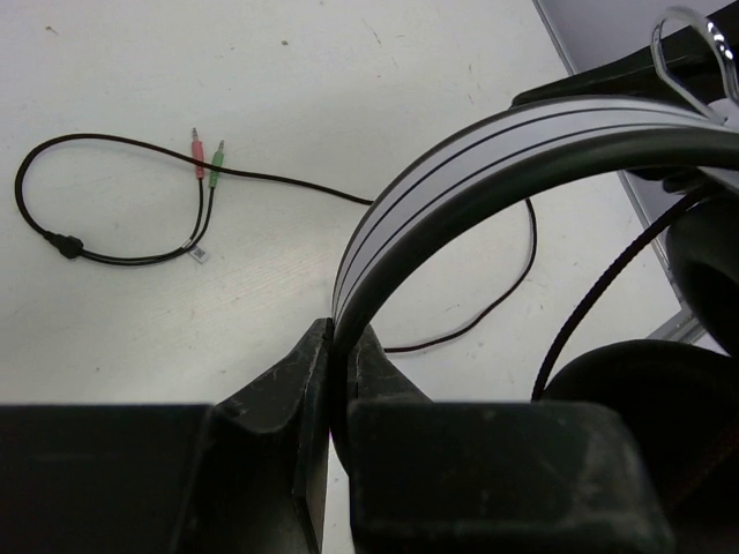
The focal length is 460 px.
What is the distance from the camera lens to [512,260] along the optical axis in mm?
528

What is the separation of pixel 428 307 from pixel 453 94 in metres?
0.265

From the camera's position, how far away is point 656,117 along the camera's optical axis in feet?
0.321

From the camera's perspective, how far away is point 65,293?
352 mm

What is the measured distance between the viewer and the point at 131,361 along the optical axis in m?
0.360

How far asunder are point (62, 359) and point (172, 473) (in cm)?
38.0

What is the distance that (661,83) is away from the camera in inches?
6.68

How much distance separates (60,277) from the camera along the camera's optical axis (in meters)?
0.352

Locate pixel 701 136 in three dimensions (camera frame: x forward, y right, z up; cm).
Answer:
(8.9, 6.8, 2.9)

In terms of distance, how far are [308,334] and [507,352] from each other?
41.6 cm

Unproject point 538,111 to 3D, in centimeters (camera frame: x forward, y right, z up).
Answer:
(11.0, 4.3, 4.1)

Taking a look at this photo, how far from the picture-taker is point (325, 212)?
1.474 feet

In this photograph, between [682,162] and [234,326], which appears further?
[234,326]

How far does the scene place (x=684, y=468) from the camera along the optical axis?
161 mm

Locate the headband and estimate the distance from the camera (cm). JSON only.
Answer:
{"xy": [485, 150], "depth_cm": 10.6}

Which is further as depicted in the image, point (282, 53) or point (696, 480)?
point (282, 53)

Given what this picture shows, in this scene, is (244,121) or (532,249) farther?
(532,249)

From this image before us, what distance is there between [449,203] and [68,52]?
1.427 ft
